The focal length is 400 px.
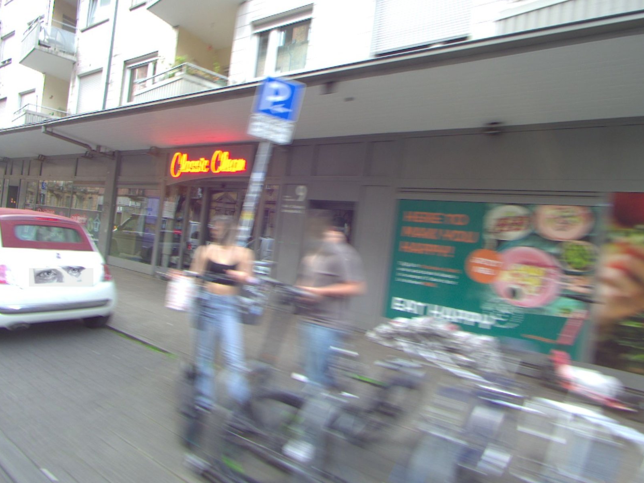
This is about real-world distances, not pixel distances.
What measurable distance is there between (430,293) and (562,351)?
1.91m

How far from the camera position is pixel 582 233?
5409mm

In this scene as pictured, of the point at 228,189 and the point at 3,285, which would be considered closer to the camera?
the point at 3,285

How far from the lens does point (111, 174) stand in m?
11.8

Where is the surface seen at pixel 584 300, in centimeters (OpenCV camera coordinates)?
(315, 69, 492)

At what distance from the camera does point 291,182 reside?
26.6ft

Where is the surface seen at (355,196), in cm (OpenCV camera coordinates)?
(60, -78, 725)

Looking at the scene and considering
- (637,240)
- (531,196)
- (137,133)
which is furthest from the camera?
(137,133)

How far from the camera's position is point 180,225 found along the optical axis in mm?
10600

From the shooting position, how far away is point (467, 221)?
616cm

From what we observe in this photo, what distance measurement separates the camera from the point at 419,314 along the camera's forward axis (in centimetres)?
641

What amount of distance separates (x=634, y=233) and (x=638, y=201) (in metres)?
0.38

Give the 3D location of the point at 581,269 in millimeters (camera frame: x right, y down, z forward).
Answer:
(3387, 358, 5349)

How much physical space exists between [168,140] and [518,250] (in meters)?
8.07

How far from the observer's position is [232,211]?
15.7 meters

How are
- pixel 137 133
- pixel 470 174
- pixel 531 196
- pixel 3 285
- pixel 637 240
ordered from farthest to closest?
pixel 137 133
pixel 470 174
pixel 531 196
pixel 637 240
pixel 3 285

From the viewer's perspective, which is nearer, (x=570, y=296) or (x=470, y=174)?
(x=570, y=296)

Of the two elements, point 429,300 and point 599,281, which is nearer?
point 599,281

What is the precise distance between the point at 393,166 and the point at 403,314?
2.42 metres

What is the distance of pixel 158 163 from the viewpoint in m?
10.7

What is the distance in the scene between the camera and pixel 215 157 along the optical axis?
9.21 metres

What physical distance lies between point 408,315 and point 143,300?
498 cm

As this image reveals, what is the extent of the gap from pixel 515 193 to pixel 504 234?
58 cm
